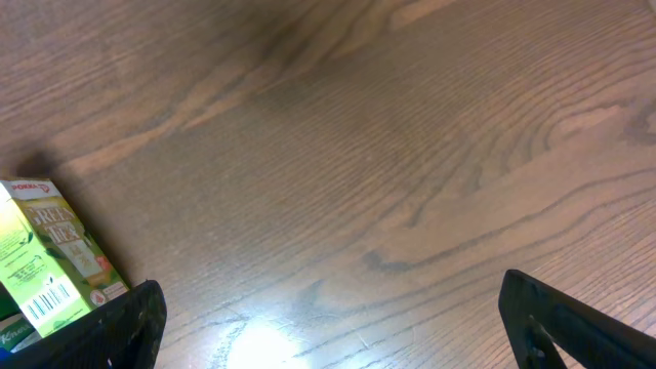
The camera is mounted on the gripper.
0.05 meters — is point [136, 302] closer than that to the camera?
No.
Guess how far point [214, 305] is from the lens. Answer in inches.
About 12 inches.
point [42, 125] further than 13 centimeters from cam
Yes.
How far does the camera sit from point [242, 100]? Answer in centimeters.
About 31 centimeters.
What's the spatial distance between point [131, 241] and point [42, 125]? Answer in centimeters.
About 13 centimeters.
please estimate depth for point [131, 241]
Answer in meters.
About 0.29 meters.
